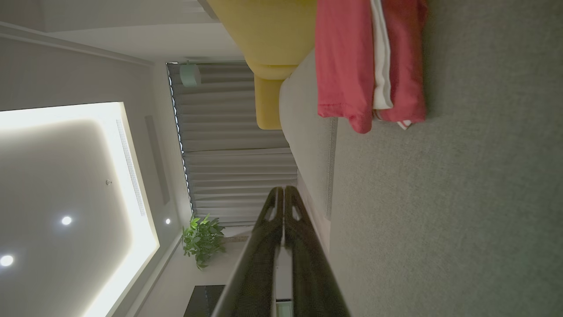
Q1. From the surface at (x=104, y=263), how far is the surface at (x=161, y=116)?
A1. 2.28 m.

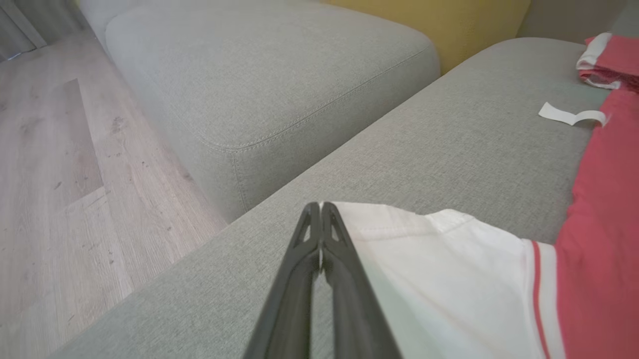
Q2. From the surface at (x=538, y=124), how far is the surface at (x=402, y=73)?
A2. 0.28 m.

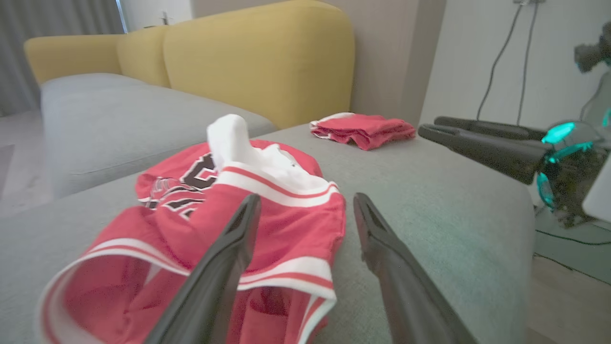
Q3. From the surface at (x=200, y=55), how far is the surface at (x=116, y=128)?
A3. 0.63 m.

